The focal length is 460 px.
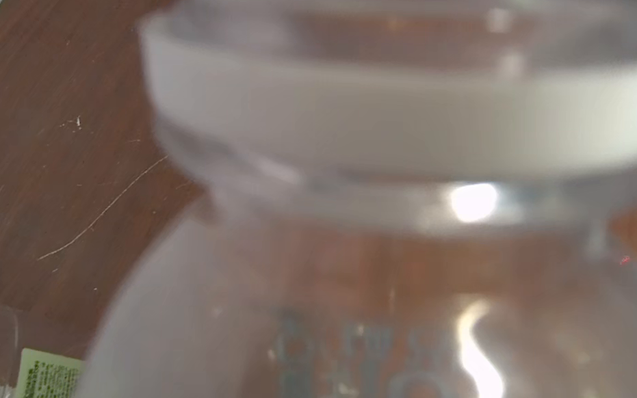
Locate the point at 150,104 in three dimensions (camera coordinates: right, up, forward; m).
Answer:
(-0.153, 0.081, 0.427)

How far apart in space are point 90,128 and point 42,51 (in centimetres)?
12.5

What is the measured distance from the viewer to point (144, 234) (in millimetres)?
373

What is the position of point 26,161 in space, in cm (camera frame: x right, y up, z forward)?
(-26.2, 3.3, 42.6)

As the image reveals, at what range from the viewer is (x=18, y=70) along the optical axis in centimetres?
47.8

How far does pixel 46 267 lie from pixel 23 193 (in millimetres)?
76

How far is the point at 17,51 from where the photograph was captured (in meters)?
0.490

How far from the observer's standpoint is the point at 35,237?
1.283ft

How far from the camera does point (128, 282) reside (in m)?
0.347

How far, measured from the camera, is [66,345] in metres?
0.269

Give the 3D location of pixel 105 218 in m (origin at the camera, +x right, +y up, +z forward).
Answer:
(-0.174, -0.015, 0.386)

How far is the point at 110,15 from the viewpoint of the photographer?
1.608ft

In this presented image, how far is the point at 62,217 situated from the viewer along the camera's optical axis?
1.292 feet

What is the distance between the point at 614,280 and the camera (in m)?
0.292
